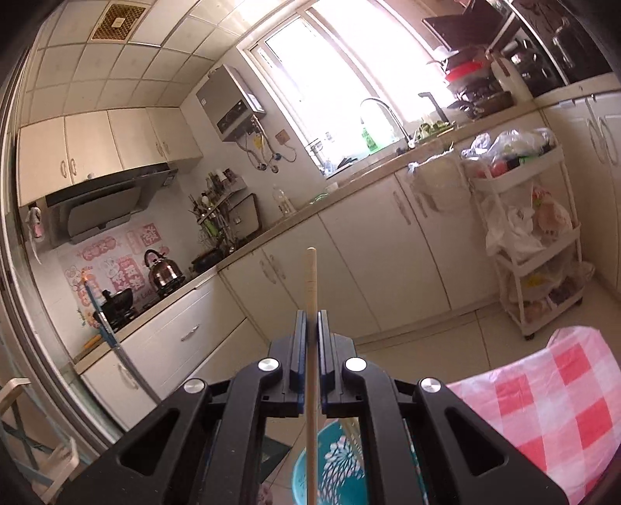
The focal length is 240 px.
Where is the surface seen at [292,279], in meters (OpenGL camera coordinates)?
(-0.102, -0.095, -1.207)

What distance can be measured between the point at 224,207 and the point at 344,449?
1749 mm

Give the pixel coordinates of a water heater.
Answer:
(229, 103)

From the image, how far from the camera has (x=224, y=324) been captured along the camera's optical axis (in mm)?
1280

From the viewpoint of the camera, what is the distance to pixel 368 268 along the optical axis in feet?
3.391

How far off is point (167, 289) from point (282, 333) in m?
0.767

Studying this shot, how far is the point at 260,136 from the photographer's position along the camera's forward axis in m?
1.457

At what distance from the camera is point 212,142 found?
164.9 centimetres

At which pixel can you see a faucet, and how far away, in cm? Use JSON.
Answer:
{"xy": [392, 114], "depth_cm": 104.6}

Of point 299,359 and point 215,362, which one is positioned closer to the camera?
point 299,359

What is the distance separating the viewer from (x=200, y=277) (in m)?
1.256

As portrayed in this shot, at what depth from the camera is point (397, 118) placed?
105.0cm

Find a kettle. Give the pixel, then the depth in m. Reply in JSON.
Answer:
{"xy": [163, 270], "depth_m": 1.302}

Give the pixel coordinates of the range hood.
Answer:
[101, 206]

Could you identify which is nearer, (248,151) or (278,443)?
(278,443)

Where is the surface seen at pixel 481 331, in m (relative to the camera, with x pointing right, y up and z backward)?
(0.730, -0.305, -0.806)

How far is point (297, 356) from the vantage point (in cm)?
8.5

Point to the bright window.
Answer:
[334, 78]

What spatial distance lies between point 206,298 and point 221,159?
1.107 metres

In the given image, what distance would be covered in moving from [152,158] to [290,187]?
41.40 inches

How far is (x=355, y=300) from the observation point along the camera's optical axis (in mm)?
1126

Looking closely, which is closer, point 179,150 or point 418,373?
point 418,373
